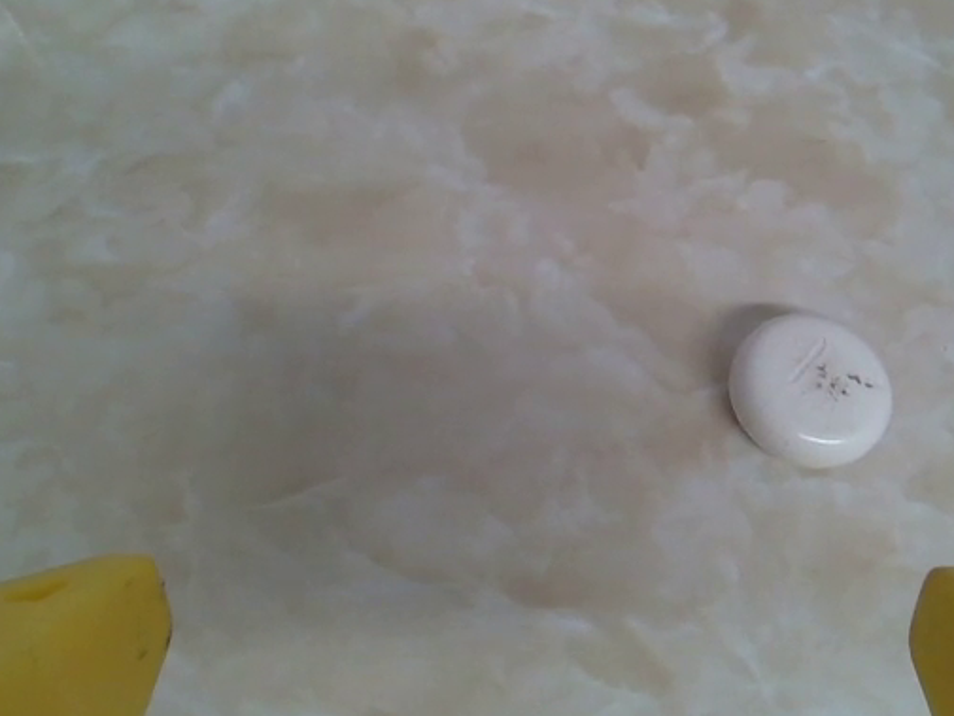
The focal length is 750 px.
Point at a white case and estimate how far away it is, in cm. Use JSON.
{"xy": [811, 390], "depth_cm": 22.2}
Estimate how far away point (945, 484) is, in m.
0.234
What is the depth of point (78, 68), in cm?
28.3
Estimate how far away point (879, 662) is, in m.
0.208
